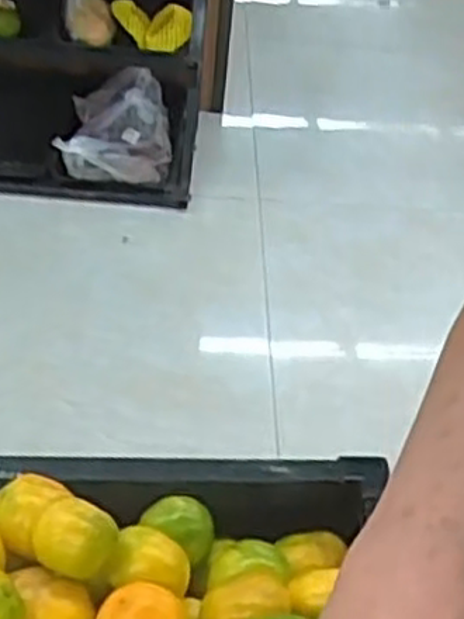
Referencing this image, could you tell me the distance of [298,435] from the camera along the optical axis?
1.70m

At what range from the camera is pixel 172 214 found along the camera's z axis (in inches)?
78.40

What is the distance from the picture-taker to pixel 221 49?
2.02 m

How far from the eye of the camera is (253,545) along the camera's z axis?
24.88 inches

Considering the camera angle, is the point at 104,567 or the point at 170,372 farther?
the point at 170,372

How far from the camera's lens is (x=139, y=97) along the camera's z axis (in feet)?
6.51

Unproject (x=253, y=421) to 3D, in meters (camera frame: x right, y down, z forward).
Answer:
(0.039, 0.199, 1.691)

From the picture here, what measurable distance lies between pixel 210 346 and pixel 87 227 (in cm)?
36.0

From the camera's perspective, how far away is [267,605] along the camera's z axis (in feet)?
1.84

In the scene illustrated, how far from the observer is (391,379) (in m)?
1.71

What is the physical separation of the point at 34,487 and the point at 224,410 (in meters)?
1.10

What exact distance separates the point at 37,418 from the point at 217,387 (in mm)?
325

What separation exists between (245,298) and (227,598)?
142.0cm

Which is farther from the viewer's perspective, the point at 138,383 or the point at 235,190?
the point at 235,190

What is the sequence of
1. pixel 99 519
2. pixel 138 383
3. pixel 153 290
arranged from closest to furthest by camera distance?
1. pixel 99 519
2. pixel 138 383
3. pixel 153 290

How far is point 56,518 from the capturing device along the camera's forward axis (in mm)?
547

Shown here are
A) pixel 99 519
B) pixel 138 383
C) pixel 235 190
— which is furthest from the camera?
pixel 235 190

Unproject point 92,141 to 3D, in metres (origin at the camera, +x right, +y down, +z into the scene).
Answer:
(-0.292, -0.351, 1.920)

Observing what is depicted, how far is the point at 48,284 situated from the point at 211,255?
352mm

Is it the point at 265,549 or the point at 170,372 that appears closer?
the point at 265,549

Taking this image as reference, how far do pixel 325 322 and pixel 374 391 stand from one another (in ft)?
1.13

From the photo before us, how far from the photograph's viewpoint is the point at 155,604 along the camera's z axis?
544 millimetres

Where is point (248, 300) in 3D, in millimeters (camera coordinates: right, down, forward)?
(34, -20, 1965)
